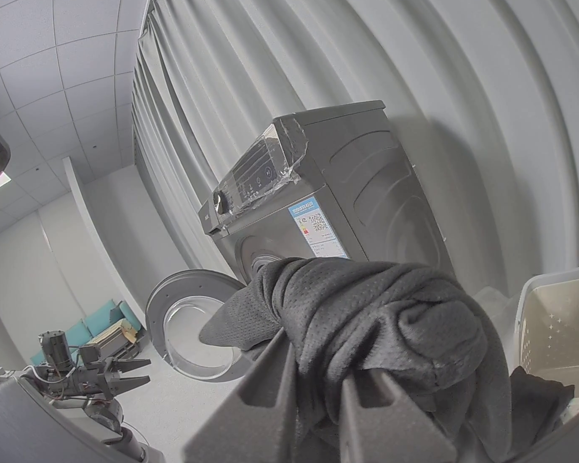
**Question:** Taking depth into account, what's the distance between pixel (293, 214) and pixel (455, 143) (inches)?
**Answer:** 22.9

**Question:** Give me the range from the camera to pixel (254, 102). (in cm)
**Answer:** 101.2

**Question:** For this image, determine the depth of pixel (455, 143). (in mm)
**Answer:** 527

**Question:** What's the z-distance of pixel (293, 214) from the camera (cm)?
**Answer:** 36.9

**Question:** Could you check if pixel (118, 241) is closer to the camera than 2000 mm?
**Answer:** No

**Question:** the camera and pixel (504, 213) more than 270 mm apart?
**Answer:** Yes

